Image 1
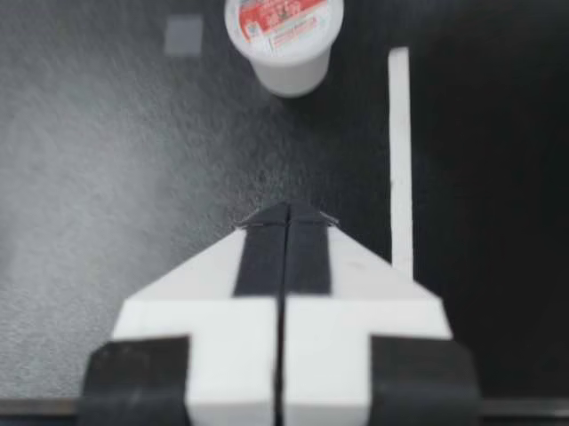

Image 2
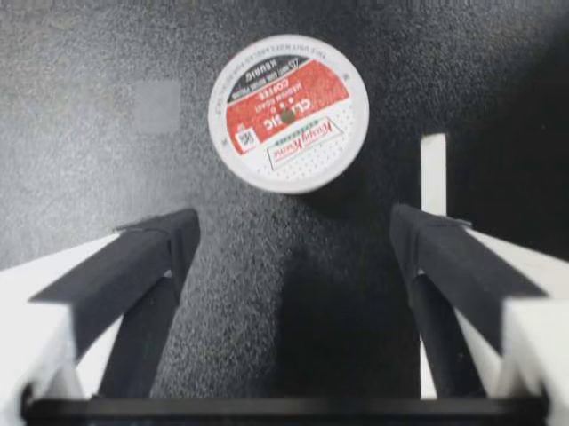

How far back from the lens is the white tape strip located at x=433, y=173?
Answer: Around 20.9 cm.
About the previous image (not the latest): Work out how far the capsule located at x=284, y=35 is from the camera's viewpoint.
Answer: Around 23.7 cm.
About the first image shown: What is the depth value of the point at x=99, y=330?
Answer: Around 25.3 cm.
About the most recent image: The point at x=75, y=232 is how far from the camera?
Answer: Around 21.8 cm.
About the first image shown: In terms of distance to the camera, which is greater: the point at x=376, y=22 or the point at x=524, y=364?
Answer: The point at x=376, y=22.
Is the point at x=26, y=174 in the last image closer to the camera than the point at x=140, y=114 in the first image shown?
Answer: Yes.
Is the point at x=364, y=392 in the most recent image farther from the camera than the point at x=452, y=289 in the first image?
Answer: No.
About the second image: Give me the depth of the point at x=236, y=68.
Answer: Around 17.9 cm.
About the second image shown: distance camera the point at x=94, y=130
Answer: Around 22.2 cm.
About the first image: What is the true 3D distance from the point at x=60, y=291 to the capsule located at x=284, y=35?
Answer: Around 15.2 cm.
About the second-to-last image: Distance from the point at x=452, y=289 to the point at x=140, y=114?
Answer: Around 16.7 cm.
